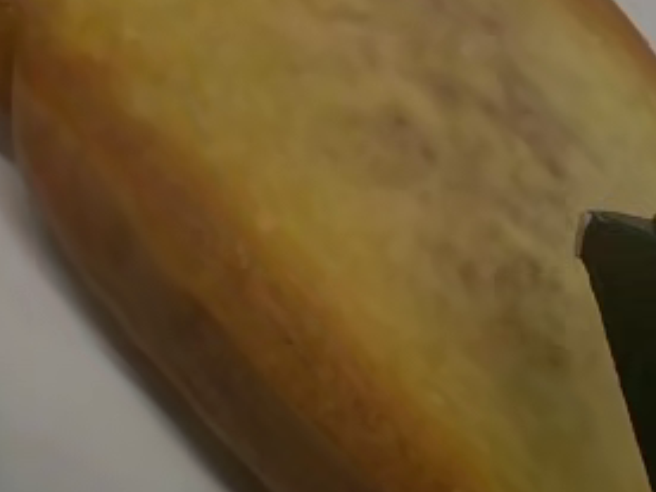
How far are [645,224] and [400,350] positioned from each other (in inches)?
1.08

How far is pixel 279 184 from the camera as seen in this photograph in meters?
0.105

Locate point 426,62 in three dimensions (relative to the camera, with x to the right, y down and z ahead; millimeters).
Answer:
(13, -25, 129)

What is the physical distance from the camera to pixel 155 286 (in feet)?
0.345

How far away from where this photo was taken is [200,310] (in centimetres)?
10.2

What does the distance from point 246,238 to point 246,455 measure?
0.087 feet

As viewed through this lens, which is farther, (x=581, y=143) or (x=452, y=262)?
(x=581, y=143)

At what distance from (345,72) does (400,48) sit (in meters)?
0.012

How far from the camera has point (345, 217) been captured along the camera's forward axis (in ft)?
0.353

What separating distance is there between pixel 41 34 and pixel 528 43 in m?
0.077

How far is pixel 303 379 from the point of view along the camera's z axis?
0.331 ft

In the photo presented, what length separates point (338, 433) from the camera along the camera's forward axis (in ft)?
0.332

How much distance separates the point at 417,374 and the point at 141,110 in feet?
0.135

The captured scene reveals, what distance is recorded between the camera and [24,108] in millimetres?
107

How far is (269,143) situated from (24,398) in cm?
4.1

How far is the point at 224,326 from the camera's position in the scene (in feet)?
0.334

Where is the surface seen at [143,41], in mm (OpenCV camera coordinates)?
(-21, -24, 106)

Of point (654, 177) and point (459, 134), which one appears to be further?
point (654, 177)

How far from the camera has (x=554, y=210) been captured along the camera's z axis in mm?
128

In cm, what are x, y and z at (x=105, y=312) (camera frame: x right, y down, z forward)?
(-2.8, 0.8, 11.9)
